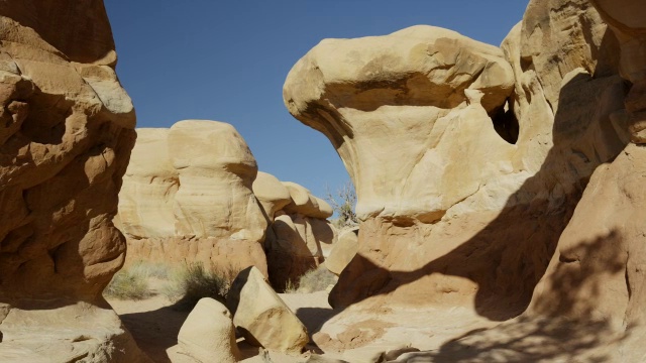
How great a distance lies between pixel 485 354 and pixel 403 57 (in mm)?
5601

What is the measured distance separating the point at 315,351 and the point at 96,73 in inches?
184

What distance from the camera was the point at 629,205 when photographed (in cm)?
491

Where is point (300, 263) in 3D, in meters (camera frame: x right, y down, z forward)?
(-0.70, 2.53, 18.81)

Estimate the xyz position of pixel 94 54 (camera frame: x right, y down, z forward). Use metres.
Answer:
(-2.56, -1.42, 6.87)

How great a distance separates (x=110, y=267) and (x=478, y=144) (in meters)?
5.54

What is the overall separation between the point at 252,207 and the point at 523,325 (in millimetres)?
11393

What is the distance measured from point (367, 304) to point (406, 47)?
398 cm

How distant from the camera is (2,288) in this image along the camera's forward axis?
18.7 ft

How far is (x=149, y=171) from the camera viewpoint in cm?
1634

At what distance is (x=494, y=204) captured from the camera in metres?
8.77

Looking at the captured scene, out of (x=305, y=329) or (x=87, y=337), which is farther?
(x=305, y=329)

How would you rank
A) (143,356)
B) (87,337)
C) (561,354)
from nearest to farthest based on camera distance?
(561,354) → (87,337) → (143,356)

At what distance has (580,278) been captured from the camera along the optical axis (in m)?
5.13

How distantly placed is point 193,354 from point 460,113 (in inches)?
211

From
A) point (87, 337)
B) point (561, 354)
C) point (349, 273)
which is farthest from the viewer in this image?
point (349, 273)

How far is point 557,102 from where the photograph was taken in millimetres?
7777

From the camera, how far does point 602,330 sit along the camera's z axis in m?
4.57

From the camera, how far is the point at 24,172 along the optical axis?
18.1 ft

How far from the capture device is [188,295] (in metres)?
11.1

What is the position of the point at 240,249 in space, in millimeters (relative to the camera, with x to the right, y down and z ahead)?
(-2114, 1751, 15742)

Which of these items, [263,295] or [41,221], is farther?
[263,295]
